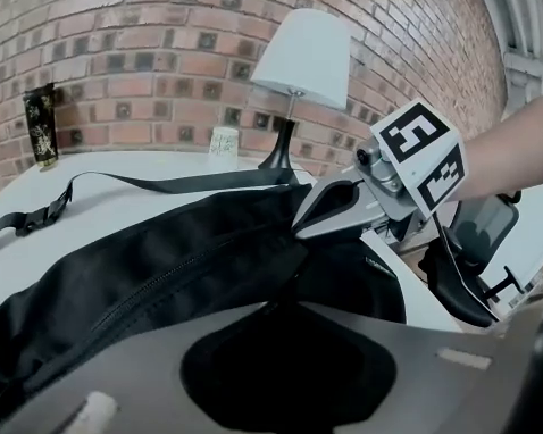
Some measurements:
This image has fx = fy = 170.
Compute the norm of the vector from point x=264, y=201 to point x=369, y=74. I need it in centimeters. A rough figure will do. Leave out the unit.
62

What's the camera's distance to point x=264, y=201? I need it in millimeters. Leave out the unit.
196

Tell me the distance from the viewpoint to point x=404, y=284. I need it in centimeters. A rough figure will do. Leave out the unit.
20

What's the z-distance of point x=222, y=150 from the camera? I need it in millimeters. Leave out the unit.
343

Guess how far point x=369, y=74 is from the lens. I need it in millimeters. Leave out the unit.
429

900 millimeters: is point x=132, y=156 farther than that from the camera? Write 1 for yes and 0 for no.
0

